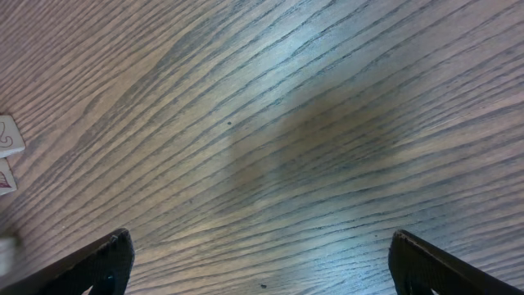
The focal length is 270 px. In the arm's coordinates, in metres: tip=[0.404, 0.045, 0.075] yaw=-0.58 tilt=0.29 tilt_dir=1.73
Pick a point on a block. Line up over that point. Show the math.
Block: pixel (17, 144)
Going straight down, the gripper lands at: (284, 173)
Error right in the image ≈ -0.218 m
Error up in the image ≈ 0.009 m
Image right, in the arm's axes = (cos(yaw), sin(yaw)) = (cos(-0.58), sin(-0.58)) = (0.836, -0.548)
Image up, in the arm's axes = (-sin(yaw), cos(yaw)) = (0.548, 0.836)
Move = error right × image right + error up × image up = -0.218 × (0.836, -0.548) + 0.009 × (0.548, 0.836) = (-0.177, 0.127) m
Goal = tip + move = (0.404, 0.045) + (-0.177, 0.127) = (0.227, 0.172) m
Distance to move = √((-0.177)² + 0.127²) = 0.218 m
Lined up already (within 0.02 m)? 0.218 ≥ 0.02, so no
